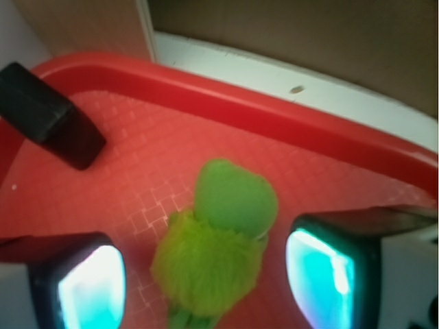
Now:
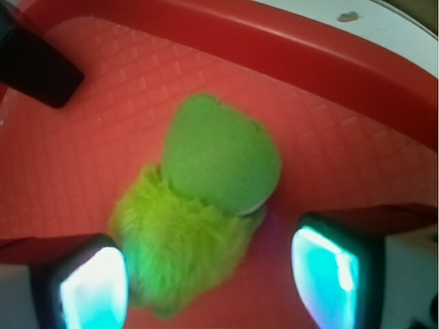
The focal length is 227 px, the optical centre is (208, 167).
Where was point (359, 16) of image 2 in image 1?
[304, 88]
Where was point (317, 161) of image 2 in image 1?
[299, 188]
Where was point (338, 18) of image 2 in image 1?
[290, 91]
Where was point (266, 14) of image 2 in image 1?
[257, 96]
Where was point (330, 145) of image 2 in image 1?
[306, 176]
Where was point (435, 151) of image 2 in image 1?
[369, 171]
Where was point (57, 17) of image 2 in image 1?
[71, 89]
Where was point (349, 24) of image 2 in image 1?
[298, 95]
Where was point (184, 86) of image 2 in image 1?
[197, 145]
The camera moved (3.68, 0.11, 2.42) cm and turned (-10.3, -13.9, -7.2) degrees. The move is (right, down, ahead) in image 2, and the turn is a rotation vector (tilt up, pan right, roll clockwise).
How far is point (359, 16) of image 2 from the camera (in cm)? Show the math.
In image 1: (304, 88)
Lens distortion: too large to triangulate
Estimated depth ≈ 8.7 cm
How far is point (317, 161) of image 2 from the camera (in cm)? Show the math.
In image 1: (299, 188)
Lens distortion: small
With the camera's turn undone = (299, 188) rotated by (10.3, 13.9, 7.2) degrees = (369, 164)
Parallax in x = 369 − 317 = 52 px
Pixels from centre = 369 − 208 = 161 px
Depth = (focal length × move right − pixels from centre × move ahead) ÷ parallax = (227 × 3.68 − 161 × 2.42) ÷ 52 = (835.36 − 389.62) ÷ 52 = 445.74 ÷ 52 = 8.6 cm
